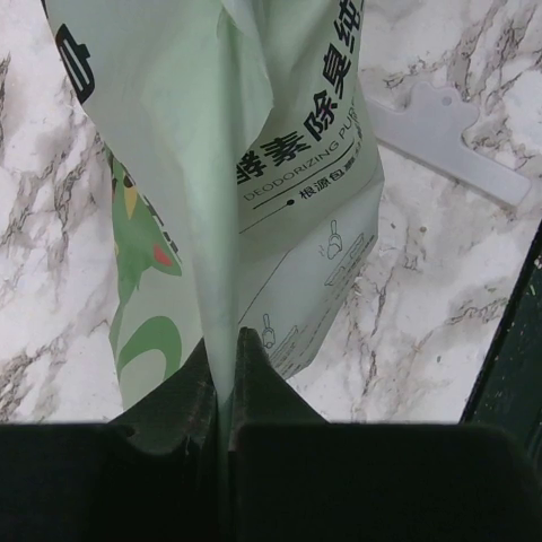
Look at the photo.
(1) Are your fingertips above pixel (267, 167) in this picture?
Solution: Nope
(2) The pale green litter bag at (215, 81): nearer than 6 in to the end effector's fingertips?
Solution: Yep
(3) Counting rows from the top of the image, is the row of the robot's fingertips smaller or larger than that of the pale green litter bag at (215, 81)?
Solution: Larger
